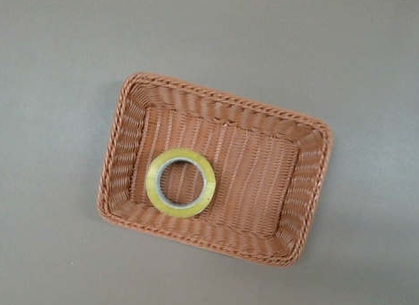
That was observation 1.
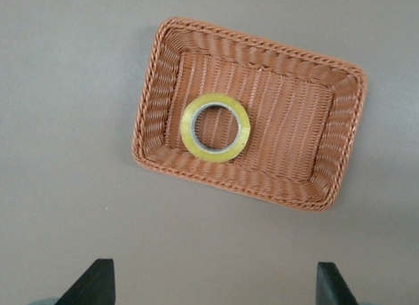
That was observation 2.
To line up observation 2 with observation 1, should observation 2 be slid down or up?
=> Down
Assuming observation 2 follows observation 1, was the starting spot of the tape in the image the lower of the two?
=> Yes
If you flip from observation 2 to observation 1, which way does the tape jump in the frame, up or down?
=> Down
